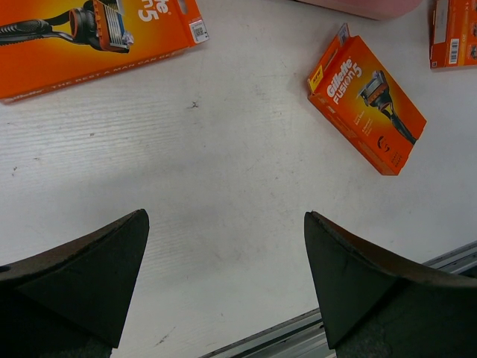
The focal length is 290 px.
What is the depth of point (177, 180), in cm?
31.7
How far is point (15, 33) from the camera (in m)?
0.23
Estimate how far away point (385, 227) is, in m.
0.45
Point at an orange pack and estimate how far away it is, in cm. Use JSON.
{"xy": [355, 92], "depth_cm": 37.4}
